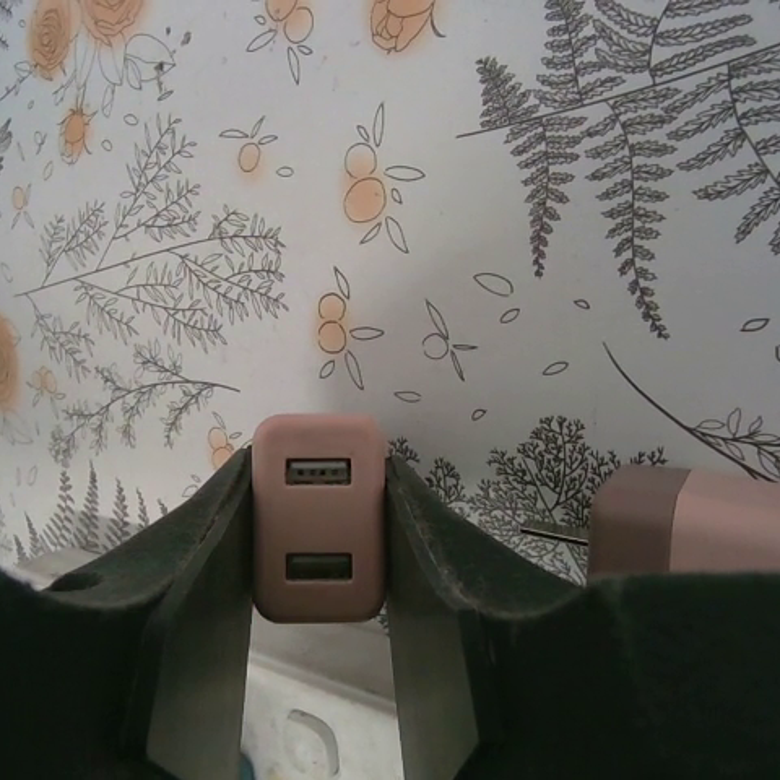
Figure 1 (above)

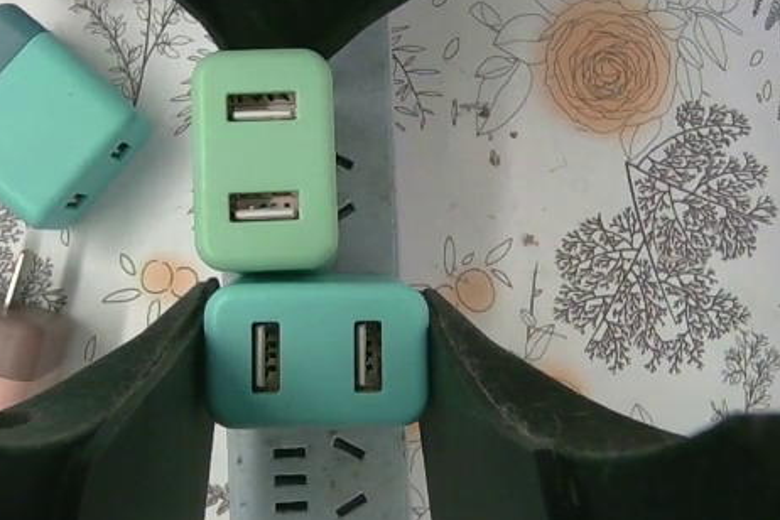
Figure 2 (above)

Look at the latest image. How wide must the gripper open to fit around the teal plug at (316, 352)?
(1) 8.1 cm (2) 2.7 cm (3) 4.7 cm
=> 2
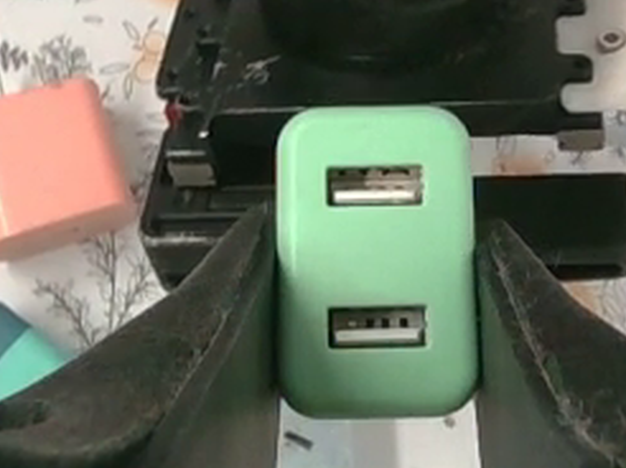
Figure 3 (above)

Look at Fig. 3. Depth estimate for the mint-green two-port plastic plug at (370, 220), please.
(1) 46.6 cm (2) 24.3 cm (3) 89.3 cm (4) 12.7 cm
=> 4
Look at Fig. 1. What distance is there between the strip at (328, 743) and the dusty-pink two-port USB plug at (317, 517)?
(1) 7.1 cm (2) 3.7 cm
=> 1
